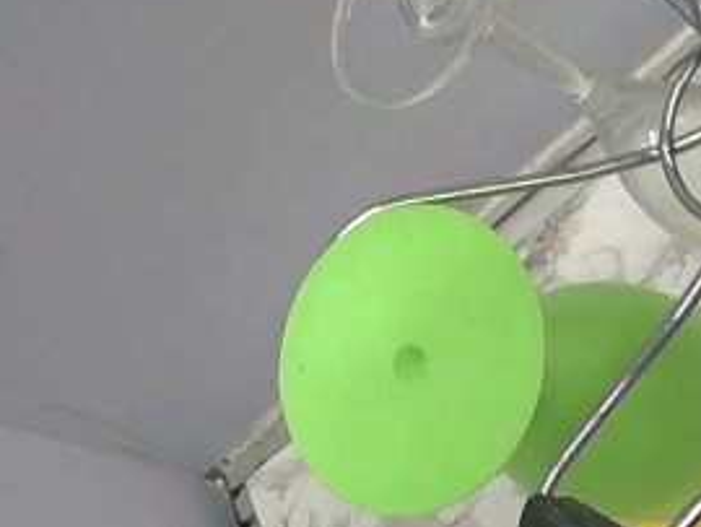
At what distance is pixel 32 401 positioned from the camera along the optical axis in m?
0.67

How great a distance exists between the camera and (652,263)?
0.60m

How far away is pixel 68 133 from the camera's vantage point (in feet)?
1.78

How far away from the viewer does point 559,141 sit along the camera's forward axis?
67.6 cm

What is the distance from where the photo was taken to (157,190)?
1.940ft

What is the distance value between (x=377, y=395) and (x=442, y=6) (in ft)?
0.36

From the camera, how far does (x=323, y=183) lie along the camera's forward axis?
0.64 metres

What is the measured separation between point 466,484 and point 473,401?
0.02 meters

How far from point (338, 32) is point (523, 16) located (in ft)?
0.39

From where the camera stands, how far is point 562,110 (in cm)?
66.8

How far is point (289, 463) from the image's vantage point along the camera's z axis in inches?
28.58

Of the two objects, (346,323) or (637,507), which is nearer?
(346,323)

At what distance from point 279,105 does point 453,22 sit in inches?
12.07

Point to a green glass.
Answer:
(408, 356)

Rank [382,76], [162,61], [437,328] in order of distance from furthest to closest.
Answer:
1. [382,76]
2. [162,61]
3. [437,328]

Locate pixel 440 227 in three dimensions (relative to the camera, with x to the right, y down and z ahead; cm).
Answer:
(2.1, -0.8, 24.6)

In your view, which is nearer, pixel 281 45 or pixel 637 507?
pixel 637 507

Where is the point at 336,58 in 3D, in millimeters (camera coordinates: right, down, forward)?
(-9, -108, 561)
